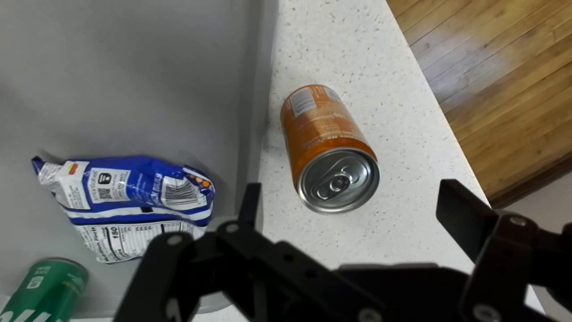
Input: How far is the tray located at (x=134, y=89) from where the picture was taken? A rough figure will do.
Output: 10 inches
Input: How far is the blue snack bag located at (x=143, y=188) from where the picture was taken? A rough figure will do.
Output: 10 inches
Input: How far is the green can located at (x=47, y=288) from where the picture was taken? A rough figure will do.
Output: 12 inches
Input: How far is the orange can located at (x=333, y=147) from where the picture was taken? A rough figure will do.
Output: 8 inches
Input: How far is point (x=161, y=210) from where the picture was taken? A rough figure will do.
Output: 11 inches
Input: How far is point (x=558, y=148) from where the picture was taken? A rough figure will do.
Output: 55 inches
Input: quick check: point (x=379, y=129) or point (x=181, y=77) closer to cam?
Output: point (x=181, y=77)
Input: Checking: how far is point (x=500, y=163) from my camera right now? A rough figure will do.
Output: 56 inches
